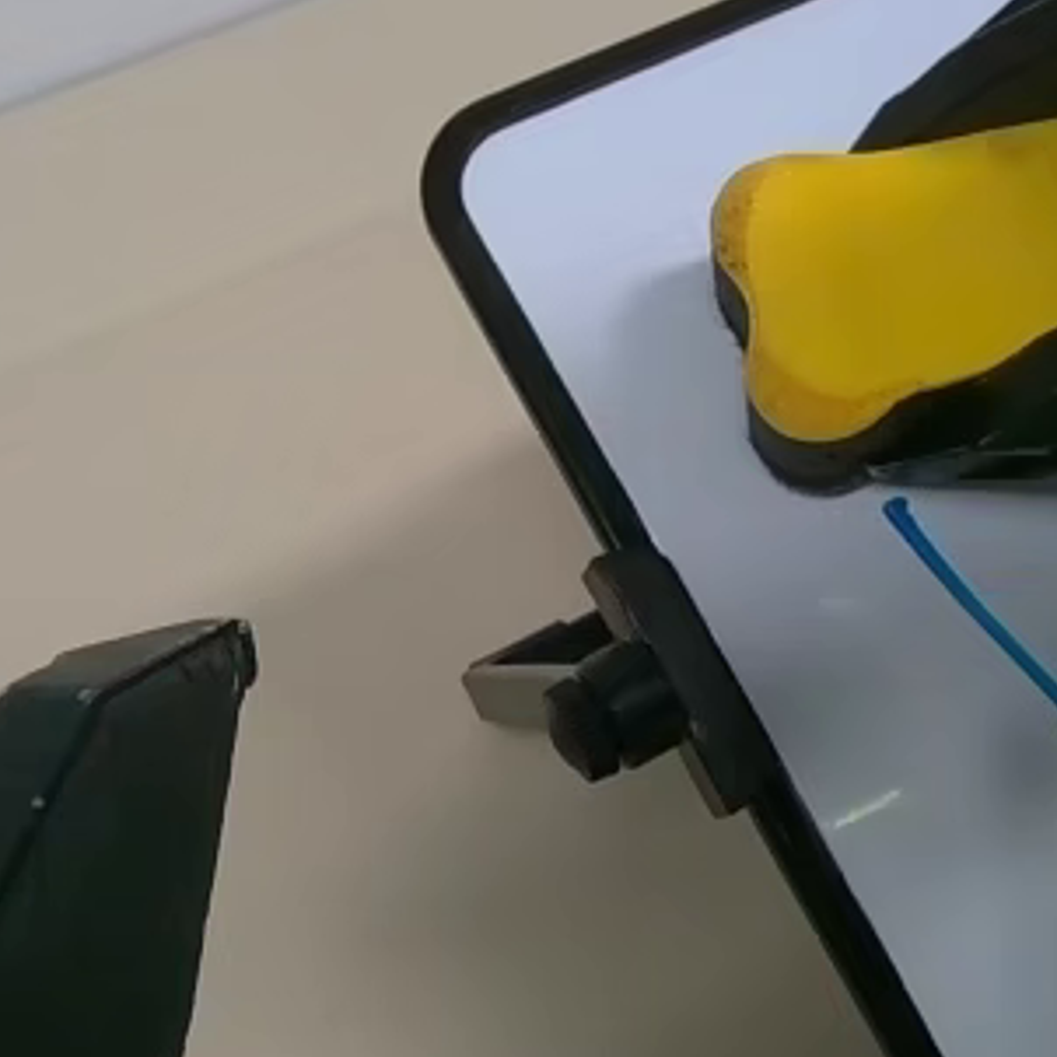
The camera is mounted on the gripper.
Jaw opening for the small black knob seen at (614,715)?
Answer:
0.6 in wide.
